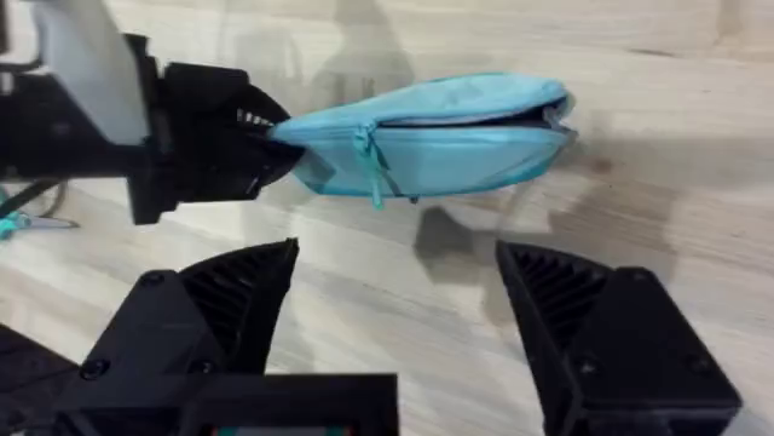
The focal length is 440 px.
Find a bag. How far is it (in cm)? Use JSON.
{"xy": [457, 135], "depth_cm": 28.1}
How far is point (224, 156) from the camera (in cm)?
28.0
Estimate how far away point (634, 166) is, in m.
0.32
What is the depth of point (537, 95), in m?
0.27
